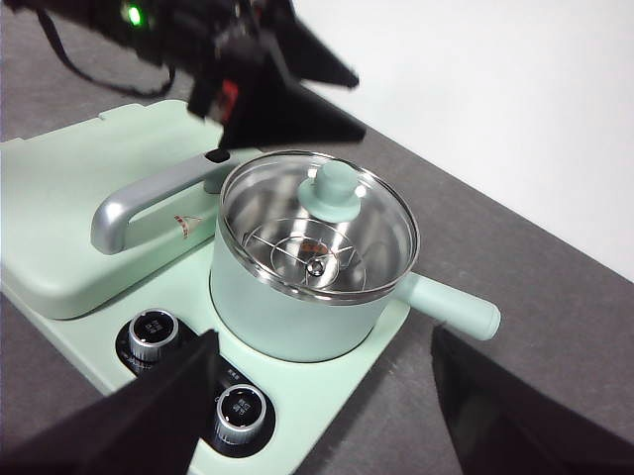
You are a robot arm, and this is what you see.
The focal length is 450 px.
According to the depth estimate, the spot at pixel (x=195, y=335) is 34 cm from the camera.
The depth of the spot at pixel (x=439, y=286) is 36 cm.
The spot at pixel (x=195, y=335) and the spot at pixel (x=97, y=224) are 11 cm apart.
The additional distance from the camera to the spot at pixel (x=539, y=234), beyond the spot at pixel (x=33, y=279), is 35 cm.
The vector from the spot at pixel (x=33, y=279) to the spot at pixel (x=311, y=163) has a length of 23 cm.
